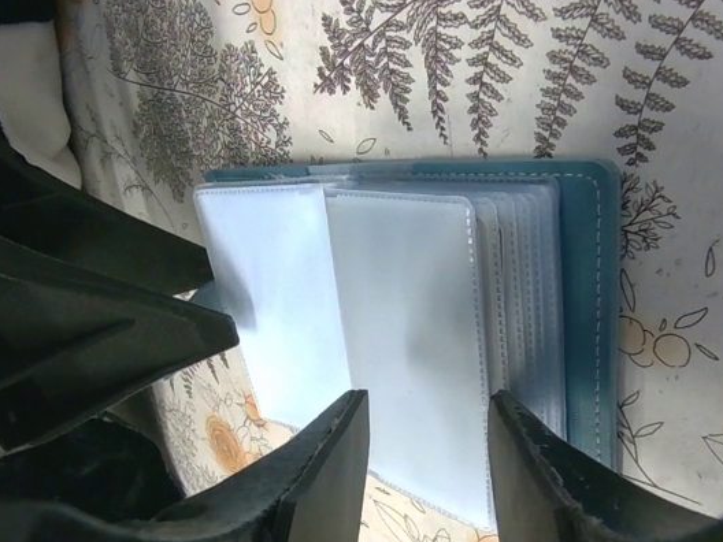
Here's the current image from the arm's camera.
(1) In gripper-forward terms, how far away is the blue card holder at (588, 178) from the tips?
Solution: Approximately 26 millimetres
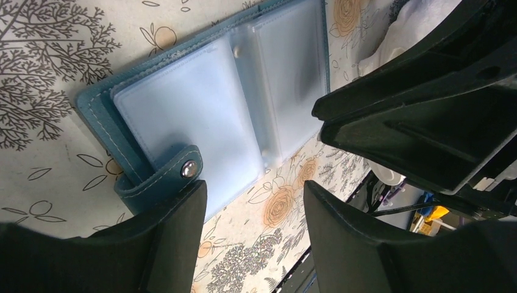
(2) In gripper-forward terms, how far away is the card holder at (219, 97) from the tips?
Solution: Approximately 27 millimetres
